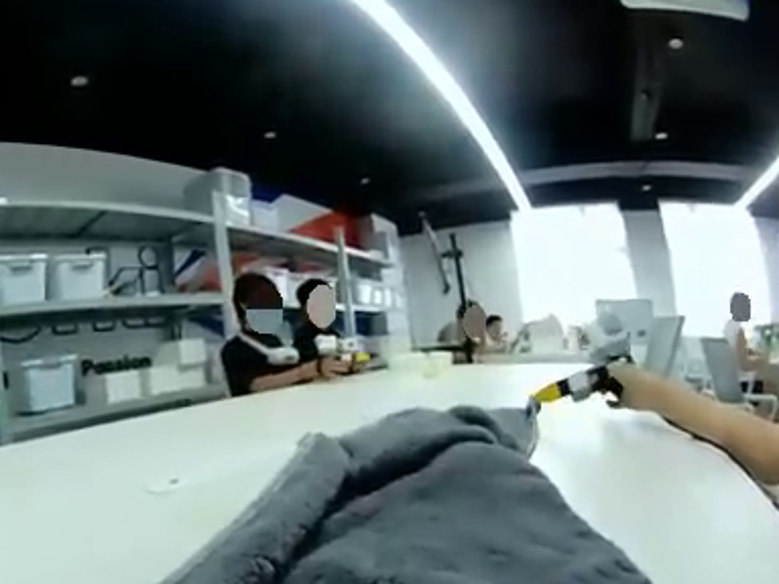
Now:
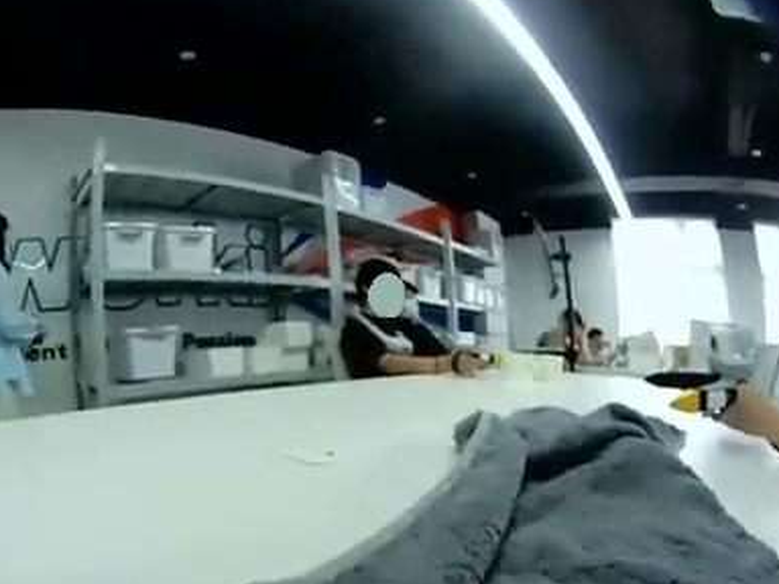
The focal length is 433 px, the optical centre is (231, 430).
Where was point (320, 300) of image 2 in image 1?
[214, 315]
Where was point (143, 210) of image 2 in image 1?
[37, 240]
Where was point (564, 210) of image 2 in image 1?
[462, 206]
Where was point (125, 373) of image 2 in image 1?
[25, 405]
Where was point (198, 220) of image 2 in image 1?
[91, 246]
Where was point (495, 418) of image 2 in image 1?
[321, 437]
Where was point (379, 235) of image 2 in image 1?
[271, 246]
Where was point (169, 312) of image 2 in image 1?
[67, 340]
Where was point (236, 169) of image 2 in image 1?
[129, 192]
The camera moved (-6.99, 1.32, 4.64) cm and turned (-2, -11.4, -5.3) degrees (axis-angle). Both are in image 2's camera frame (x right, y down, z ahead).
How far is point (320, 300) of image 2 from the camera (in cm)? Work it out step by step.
Same point in image 1: (214, 315)
Lens distortion: small
Corrected for the turn = (214, 315) rotated by (2, 11.4, 5.3) degrees = (313, 300)
Disparity in x = 313 − 320 = -7 px, too small to triangulate
Depth by eye ≈ 312.8 cm
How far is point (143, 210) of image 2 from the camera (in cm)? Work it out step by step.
Same point in image 1: (37, 240)
Lens distortion: too large to triangulate
Depth by eye ≈ 242.7 cm
